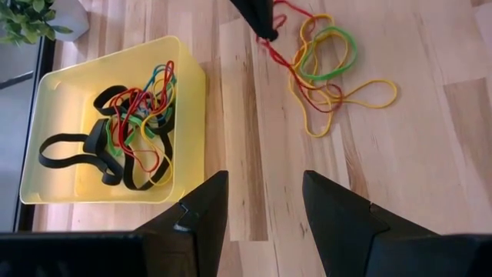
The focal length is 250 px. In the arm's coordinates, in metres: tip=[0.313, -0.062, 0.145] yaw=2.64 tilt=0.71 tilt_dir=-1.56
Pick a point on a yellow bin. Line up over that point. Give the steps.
Yellow bin: at (71, 87)
Where the gripper would land: (318, 196)
Offset right in the image ≈ -0.360 m
Offset up in the image ≈ 0.171 m
Image right, in the arm's axes = (cos(yaw), sin(yaw)) = (cos(2.64), sin(2.64)) = (-0.877, 0.481)
Image up, in the arm's axes = (-sin(yaw), cos(yaw)) = (-0.481, -0.877)
Move = offset right × image right + offset up × image up = -0.360 × (-0.877, 0.481) + 0.171 × (-0.481, -0.877) = (0.233, -0.323) m
Target = tip + move = (0.313, -0.062) + (0.233, -0.323) = (0.546, -0.385) m
Length of the move = √(0.233² + (-0.323)²) = 0.398 m
Lined up before the move (within 0.02 m)? 0.398 ≥ 0.02, so no
